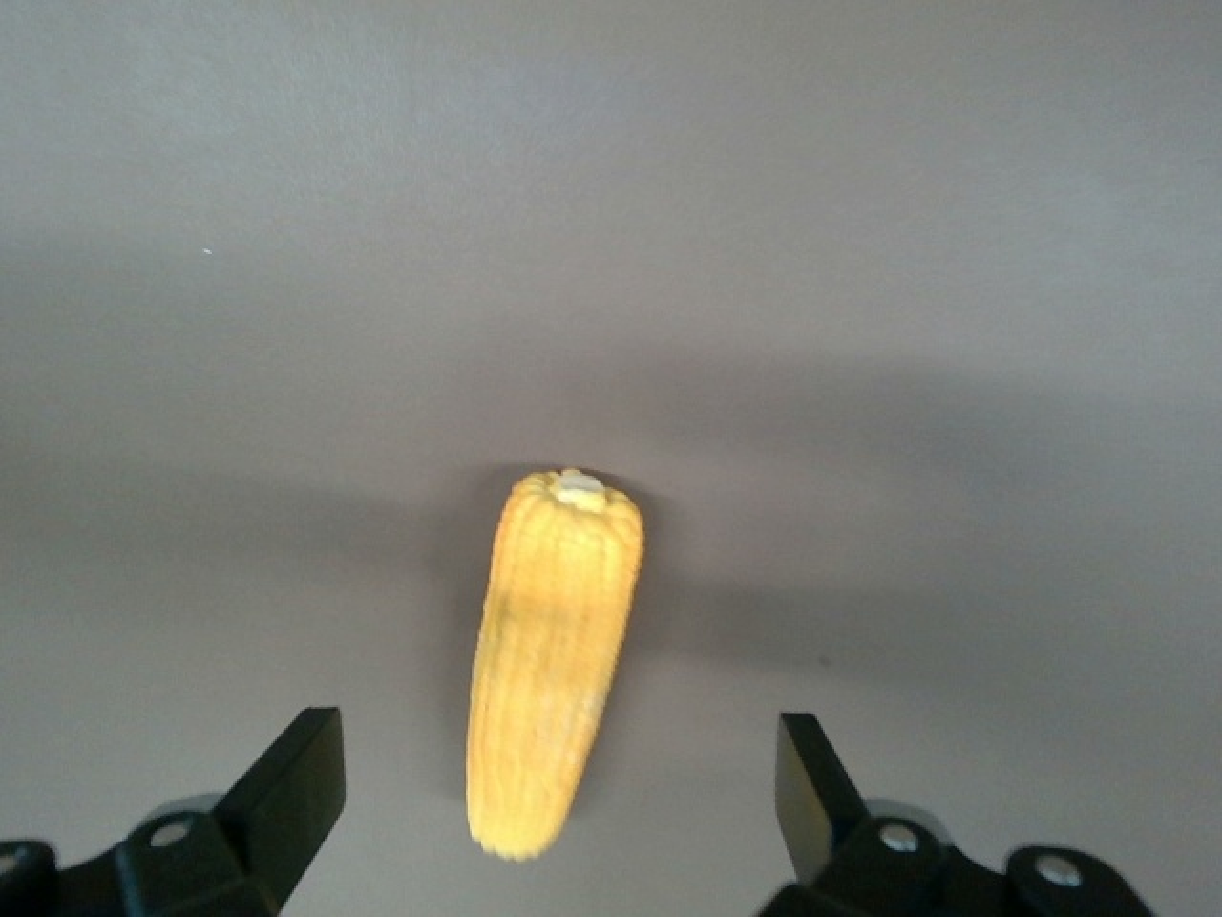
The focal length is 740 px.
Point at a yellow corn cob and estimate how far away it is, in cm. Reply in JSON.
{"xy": [550, 660], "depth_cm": 24.8}
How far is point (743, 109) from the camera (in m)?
0.243
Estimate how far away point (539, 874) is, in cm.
33.2
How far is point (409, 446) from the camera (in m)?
0.277
